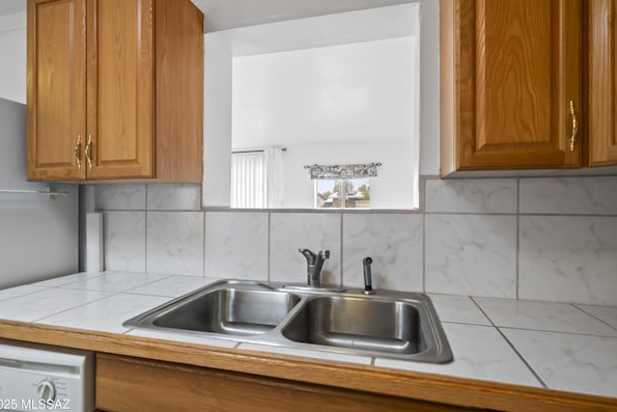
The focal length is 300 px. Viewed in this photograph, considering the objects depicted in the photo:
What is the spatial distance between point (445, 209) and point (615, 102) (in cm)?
56

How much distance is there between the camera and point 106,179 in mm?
1209

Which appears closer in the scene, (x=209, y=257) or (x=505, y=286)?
(x=505, y=286)

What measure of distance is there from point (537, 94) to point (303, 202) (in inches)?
175

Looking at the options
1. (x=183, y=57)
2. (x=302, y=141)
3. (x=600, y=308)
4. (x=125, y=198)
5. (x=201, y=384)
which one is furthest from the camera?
(x=302, y=141)

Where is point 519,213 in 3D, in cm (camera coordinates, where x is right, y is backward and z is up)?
(77, -111, -3)

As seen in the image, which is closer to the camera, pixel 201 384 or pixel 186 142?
pixel 201 384

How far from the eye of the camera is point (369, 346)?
1.08 m

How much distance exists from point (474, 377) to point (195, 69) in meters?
1.49

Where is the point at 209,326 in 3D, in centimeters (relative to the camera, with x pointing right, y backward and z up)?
(-39, -121, -47)

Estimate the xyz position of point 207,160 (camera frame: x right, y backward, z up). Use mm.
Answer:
(-479, -1452, 218)

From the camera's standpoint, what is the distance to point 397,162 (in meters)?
4.83

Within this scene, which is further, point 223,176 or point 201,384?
point 223,176

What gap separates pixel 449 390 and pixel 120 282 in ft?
4.27

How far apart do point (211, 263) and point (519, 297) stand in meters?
1.26

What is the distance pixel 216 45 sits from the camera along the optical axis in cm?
145

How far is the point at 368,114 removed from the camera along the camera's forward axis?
3524 millimetres

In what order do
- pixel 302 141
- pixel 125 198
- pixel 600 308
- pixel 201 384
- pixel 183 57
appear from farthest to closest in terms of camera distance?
pixel 302 141 > pixel 125 198 > pixel 183 57 > pixel 600 308 > pixel 201 384

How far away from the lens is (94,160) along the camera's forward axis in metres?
1.21

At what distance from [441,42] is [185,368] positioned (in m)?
1.35

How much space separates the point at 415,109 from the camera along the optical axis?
1.27 m

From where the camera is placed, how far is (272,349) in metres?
0.72

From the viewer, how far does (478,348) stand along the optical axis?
0.72m
